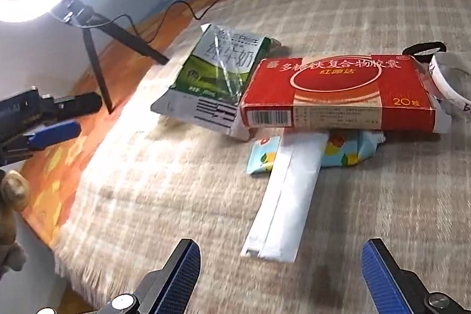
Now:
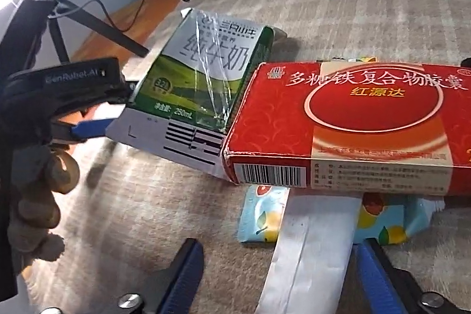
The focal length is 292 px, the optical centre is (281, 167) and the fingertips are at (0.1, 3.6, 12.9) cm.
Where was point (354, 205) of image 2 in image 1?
[322, 138]
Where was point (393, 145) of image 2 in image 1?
[343, 97]
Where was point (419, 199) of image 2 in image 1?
[366, 133]
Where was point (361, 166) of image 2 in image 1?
[323, 108]
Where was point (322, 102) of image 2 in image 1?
[301, 78]
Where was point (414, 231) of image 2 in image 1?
[364, 154]
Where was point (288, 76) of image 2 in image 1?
[281, 66]
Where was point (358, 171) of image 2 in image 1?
[321, 111]
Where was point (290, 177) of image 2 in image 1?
[281, 118]
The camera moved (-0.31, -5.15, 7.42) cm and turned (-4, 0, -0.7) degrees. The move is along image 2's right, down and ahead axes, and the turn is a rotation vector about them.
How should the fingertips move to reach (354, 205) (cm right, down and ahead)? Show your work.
Same point in image 1: (322, 138)
Lens distortion: small
Without the rotation = (322, 138) rotated by (4, 0, 0.7) degrees = (323, 118)
Parallax in y = 118 - 205 = -87 px
Pixels from centre = 118 - 167 = -49 px
Depth = (focal length × move down - pixels from centre × move ahead) / parallax = (292 × (-5.15) - (-49) × 7.42) / (-87) = (-1503.8 - (-363.58)) / (-87) = -1140.22 / (-87) = 13.1 cm
Right of the camera ≈ 3.4 cm
Down from the camera ≈ 1.8 cm
Offset = (right, down, depth) - fingertips = (3.4, 1.8, 13.1) - (0.1, 3.6, 12.9) = (3.3, -1.8, 0.2) cm
If I closed now, would that point be between the fingertips? maybe
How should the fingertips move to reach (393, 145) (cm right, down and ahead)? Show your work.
Same point in image 1: (343, 97)
Lens distortion: small
Without the rotation = (343, 97) rotated by (4, 0, 0.7) degrees = (345, 76)
Parallax in y = 76 - 145 = -69 px
Pixels from centre = 76 - 167 = -91 px
Depth = (focal length × move down - pixels from centre × move ahead) / parallax = (292 × (-5.15) - (-91) × 7.42) / (-69) = (-1503.8 - (-675.22)) / (-69) = -828.58 / (-69) = 12.0 cm
Right of the camera ≈ 4.9 cm
Down from the camera ≈ -0.9 cm
Offset = (right, down, depth) - fingertips = (4.9, -0.9, 12.0) - (0.1, 3.6, 12.9) = (4.8, -4.5, -0.9) cm
If I closed now, would that point be between the fingertips? no
